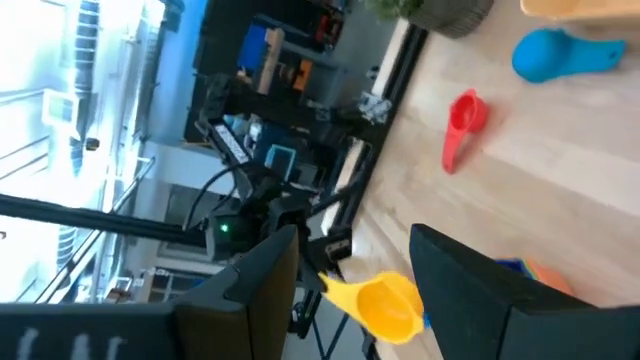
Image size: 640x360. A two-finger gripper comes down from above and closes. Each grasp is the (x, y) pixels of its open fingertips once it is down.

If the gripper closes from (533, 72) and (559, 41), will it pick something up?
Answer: No

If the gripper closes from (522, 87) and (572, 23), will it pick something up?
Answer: Yes

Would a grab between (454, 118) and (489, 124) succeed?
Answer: Yes

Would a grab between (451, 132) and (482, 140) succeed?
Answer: Yes

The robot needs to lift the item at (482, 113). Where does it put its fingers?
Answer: [[474, 144], [479, 91]]

